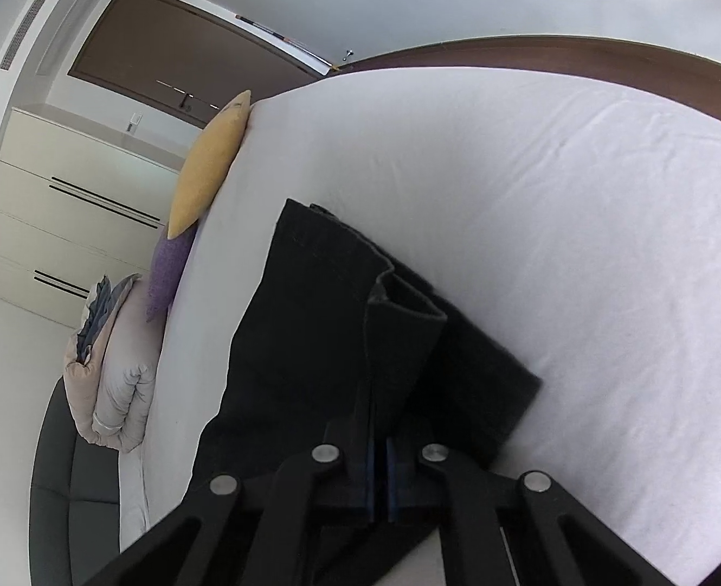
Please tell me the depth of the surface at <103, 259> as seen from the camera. The camera is 2.655 m from the surface at <103, 259>.
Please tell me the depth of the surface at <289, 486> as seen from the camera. The camera is 0.064 m from the surface at <289, 486>.
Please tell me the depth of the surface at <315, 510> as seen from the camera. The camera is 0.063 m from the surface at <315, 510>.
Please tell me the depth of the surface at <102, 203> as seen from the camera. The camera is 2.462 m from the surface at <102, 203>.
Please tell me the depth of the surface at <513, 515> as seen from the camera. The camera is 0.058 m from the surface at <513, 515>.
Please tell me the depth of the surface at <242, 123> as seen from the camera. The camera is 0.881 m from the surface at <242, 123>.
